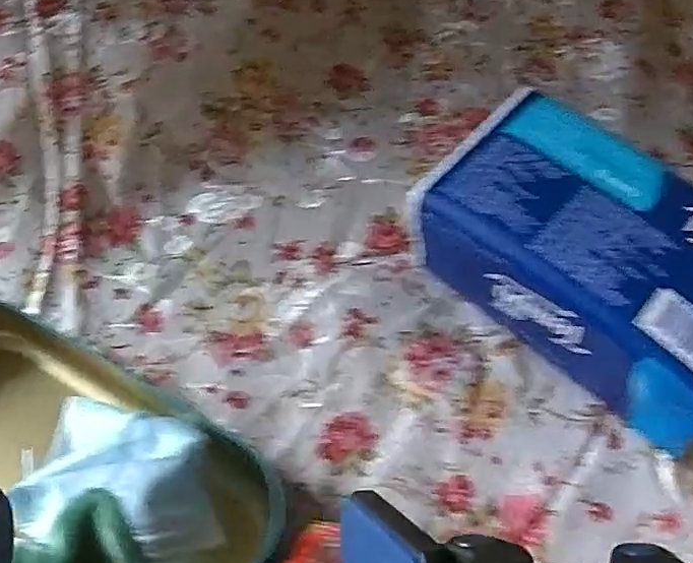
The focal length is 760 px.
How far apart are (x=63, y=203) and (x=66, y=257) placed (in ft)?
0.11

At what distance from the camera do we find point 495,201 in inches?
12.56

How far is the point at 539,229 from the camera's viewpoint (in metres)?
0.31

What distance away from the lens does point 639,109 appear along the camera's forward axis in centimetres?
43.9

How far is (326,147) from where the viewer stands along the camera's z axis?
1.396ft

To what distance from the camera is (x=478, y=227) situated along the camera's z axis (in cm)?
31.7

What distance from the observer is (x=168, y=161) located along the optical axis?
0.41 m

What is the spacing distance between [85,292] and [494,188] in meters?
0.21

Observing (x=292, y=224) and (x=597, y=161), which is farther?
(x=292, y=224)

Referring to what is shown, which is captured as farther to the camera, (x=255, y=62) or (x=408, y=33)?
(x=408, y=33)

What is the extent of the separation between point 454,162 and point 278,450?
149mm

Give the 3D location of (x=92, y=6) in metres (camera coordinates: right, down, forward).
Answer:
(-0.142, -0.164, 0.407)

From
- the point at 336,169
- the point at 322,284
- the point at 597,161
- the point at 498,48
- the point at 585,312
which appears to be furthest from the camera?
the point at 498,48

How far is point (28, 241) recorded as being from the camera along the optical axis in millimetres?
390

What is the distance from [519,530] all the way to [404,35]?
324 mm

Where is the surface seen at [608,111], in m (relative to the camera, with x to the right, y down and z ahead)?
(0.163, -0.103, 0.438)

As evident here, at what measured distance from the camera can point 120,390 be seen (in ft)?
1.07

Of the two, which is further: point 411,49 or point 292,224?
point 411,49

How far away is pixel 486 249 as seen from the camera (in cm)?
31.7

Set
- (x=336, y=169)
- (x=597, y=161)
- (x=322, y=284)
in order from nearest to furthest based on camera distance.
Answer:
(x=597, y=161) < (x=322, y=284) < (x=336, y=169)

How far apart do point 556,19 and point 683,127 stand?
0.12 m

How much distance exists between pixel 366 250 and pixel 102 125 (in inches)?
6.33

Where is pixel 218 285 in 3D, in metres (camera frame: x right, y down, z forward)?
(-0.063, 0.002, 0.373)
